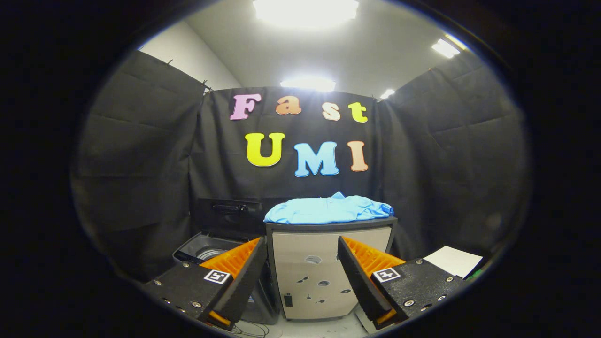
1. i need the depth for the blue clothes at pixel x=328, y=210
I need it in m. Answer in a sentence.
The blue clothes at pixel x=328, y=210 has a depth from the camera of 0.483 metres.
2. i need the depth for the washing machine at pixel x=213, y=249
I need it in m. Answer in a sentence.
The washing machine at pixel x=213, y=249 has a depth from the camera of 0.591 metres.
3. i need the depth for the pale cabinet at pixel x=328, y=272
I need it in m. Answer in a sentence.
The pale cabinet at pixel x=328, y=272 has a depth from the camera of 0.413 metres.
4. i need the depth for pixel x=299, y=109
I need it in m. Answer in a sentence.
Pixel x=299, y=109 has a depth from the camera of 1.258 metres.
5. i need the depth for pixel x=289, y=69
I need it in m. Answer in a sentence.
Pixel x=289, y=69 has a depth from the camera of 2.071 metres.
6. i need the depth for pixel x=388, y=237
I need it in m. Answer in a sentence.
Pixel x=388, y=237 has a depth from the camera of 0.373 metres.
